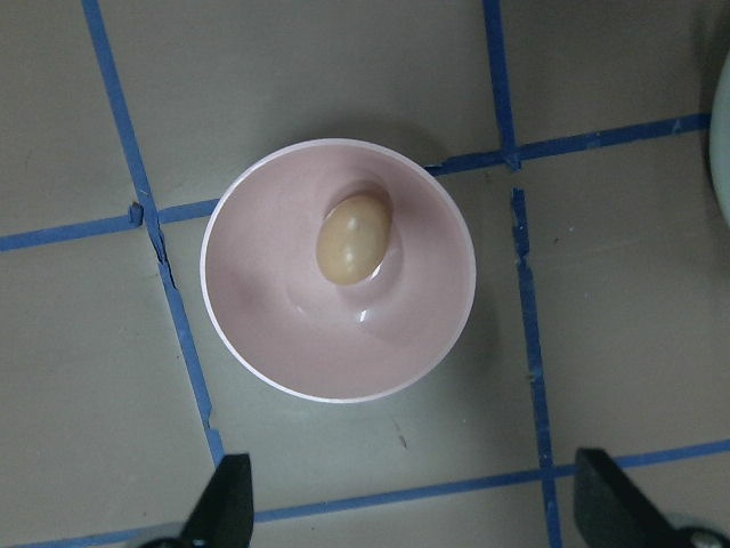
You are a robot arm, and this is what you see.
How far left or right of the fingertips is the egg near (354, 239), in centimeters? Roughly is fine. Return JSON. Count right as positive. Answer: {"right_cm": -2}
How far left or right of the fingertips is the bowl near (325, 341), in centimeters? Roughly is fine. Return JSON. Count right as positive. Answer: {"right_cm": -4}
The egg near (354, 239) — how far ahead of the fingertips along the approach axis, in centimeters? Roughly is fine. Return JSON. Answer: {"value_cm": 14}
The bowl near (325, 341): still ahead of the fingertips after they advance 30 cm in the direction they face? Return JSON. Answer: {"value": false}
